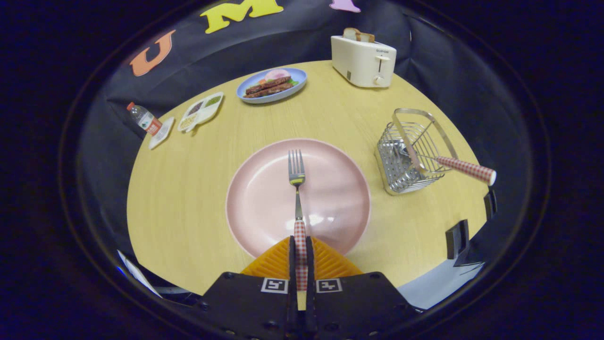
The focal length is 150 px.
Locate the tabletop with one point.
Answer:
(188, 189)

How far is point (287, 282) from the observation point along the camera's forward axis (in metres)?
0.062

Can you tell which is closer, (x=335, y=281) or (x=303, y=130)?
(x=335, y=281)

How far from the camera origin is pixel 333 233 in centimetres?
18.6

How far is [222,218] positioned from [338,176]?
201 millimetres

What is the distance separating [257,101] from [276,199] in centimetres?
26.9

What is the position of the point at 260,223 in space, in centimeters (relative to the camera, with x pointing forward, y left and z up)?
(20.0, 6.6, -8.2)

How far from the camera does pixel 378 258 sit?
168mm

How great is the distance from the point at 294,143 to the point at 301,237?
16.1 centimetres

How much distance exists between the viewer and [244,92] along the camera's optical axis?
0.342m

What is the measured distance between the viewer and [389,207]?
0.203 metres

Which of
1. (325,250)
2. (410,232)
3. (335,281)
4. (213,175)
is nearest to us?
(335,281)

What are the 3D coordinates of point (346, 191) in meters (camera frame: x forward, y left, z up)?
(0.212, -0.058, -0.031)

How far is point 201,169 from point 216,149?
0.190 ft

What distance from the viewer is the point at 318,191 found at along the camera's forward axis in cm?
21.8

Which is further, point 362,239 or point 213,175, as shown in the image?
point 213,175

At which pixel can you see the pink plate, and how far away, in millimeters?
(264, 189), 224 millimeters

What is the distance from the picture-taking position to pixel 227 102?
362 mm

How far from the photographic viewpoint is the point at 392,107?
30.5 centimetres
